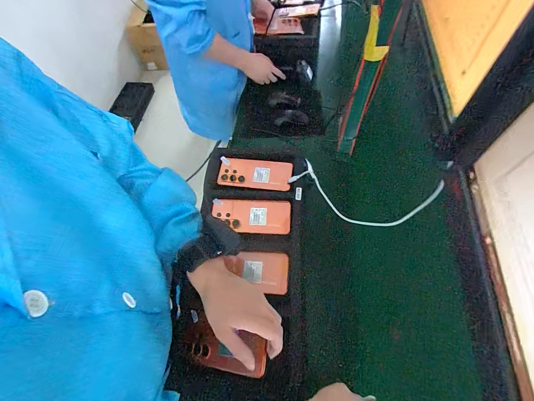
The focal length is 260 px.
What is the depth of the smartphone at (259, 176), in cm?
59.6
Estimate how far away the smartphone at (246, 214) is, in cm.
55.1
